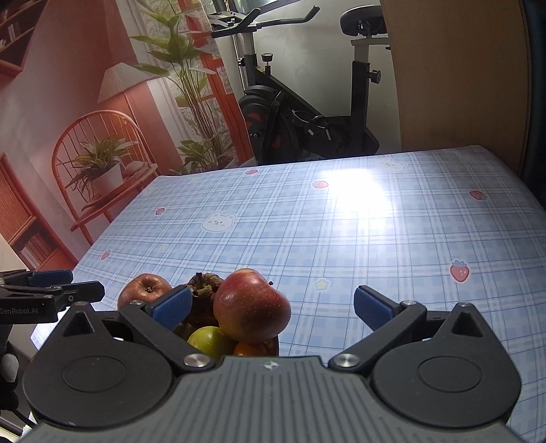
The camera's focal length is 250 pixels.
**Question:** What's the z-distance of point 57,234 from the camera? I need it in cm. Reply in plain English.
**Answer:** The distance from the camera to point 57,234 is 78.8 centimetres.

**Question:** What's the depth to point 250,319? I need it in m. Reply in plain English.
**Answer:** The distance between the lens and point 250,319 is 0.189 metres.

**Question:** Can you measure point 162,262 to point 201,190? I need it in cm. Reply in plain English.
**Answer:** Measured point to point, point 162,262 and point 201,190 are 22.4 centimetres apart.

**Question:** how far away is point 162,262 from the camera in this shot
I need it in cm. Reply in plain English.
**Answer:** Point 162,262 sits 41.0 centimetres from the camera.

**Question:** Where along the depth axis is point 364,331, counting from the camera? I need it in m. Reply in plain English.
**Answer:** Relative to the camera, point 364,331 sits at a depth of 0.230 metres.

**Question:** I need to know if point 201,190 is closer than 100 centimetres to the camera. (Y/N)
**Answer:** Y

